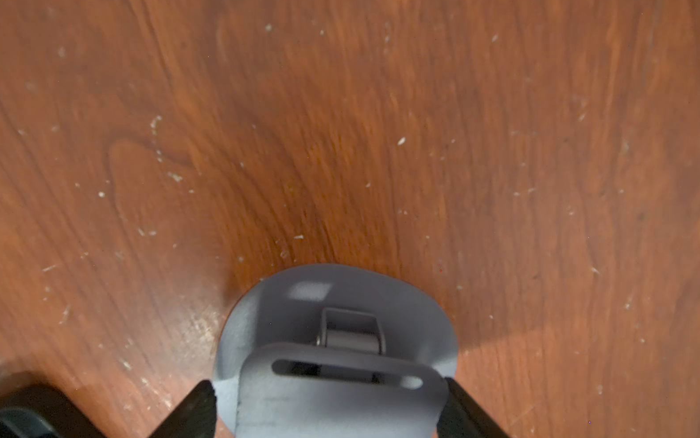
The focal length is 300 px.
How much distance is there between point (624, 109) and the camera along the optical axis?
90 mm

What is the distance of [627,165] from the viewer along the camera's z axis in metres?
0.10

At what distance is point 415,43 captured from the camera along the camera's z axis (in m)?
0.08

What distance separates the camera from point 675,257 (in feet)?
0.35

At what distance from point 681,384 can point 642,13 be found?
5.06 inches

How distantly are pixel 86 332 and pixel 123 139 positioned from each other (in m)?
0.06

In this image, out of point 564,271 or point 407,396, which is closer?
point 407,396

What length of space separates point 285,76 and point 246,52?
11 millimetres

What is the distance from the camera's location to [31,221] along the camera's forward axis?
0.249 feet

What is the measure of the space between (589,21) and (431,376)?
0.310 feet

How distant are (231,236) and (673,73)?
128 millimetres

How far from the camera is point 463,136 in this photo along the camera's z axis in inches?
3.36

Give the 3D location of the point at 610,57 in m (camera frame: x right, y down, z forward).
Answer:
(0.068, -0.039, 0.085)

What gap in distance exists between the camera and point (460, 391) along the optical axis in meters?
0.09

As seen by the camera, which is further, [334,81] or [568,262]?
[568,262]

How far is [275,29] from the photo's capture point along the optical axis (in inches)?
2.82

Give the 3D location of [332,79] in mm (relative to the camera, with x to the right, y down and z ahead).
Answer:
(-5, -33, 77)

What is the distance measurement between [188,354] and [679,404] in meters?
0.19

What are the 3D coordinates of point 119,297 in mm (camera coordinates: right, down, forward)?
(-70, 22, 85)

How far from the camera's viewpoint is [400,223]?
0.295 ft
